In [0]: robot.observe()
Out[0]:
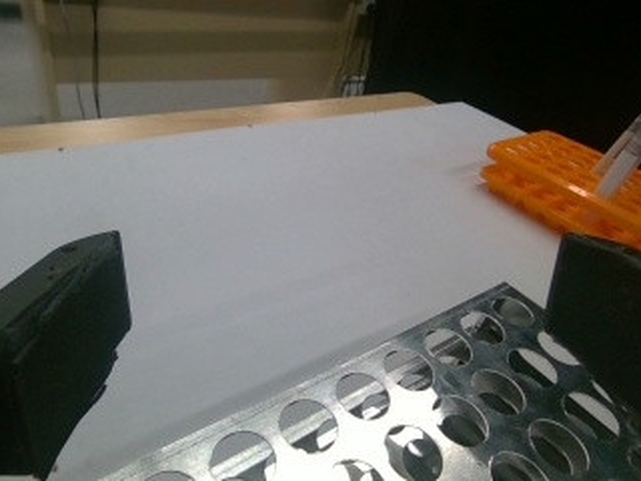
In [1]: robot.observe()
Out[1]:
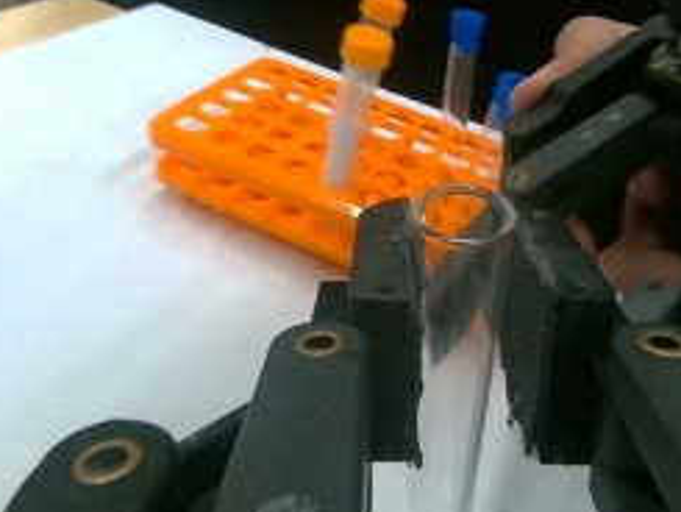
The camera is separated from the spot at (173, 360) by 27.8 centimetres.
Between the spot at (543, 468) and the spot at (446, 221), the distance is 20.4 centimetres.
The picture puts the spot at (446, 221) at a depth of 9.3 centimetres.
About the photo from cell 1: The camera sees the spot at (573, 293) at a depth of 7.7 centimetres.
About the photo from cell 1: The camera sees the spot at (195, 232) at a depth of 34.3 centimetres.
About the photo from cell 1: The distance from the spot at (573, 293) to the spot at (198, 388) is 21.8 centimetres.
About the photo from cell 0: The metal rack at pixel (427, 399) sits 15.3 centimetres from the camera.
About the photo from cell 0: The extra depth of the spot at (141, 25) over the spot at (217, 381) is 118.4 centimetres.
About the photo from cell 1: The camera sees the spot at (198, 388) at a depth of 26.9 centimetres.
